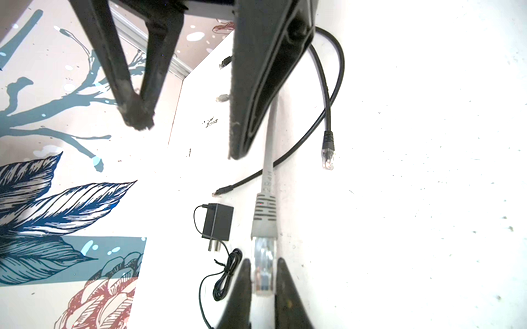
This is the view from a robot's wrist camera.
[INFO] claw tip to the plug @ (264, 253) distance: 1.5 cm
